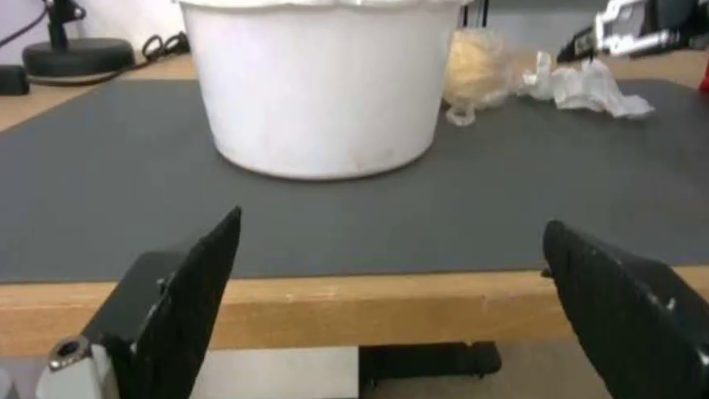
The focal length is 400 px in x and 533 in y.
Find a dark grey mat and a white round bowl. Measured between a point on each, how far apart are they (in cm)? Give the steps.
Dark grey mat: pixel (90, 198), depth ≈ 26.6 cm
White round bowl: pixel (321, 76), depth ≈ 24.8 cm
Gap across the image ≈ 16.8 cm
Depth gap = 26.6 − 24.8 = 1.8 cm
Straight-line distance = √(gap across the image² + depth gap²) = √(16.8² + 1.8²) = 16.9 cm
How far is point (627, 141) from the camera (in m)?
0.36
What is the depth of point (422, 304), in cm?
20.4
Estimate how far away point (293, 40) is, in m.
0.24
